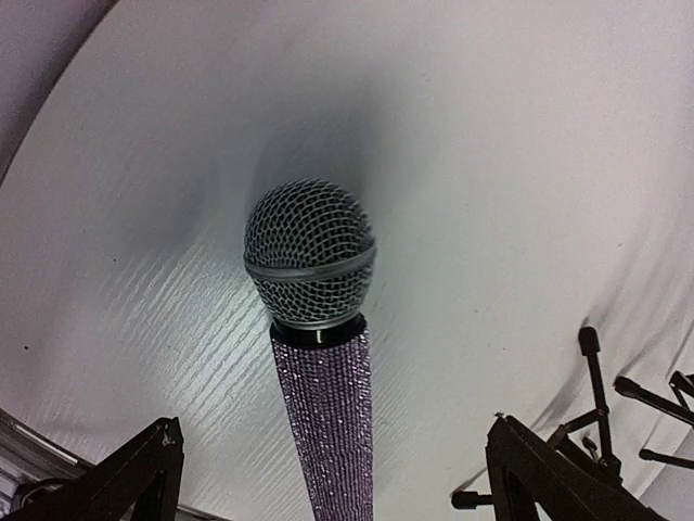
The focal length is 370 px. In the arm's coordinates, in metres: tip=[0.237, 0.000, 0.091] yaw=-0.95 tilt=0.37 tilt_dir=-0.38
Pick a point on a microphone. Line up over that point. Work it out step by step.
Microphone: pixel (309, 255)
Spot straight below the gripper: (296, 360)
Gap right in the image ~ 0.004 m
Gap up in the image ~ 0.044 m
Image right, in the arm's axes = (cos(yaw), sin(yaw)) = (cos(-0.95), sin(-0.95)) = (0.582, -0.813)
Image up, in the arm's axes = (-sin(yaw), cos(yaw)) = (0.813, 0.582)
Move = gap right * image right + gap up * image up = 0.004 * (0.582, -0.813) + 0.044 * (0.813, 0.582) = (0.038, 0.022) m
Goal = tip + move = (0.237, 0.000) + (0.038, 0.022) = (0.275, 0.022) m
Distance to move = sqrt(0.038**2 + 0.022**2) = 0.044 m
Lined up before moving (within 0.02 m)? 0.044 >= 0.02, so no
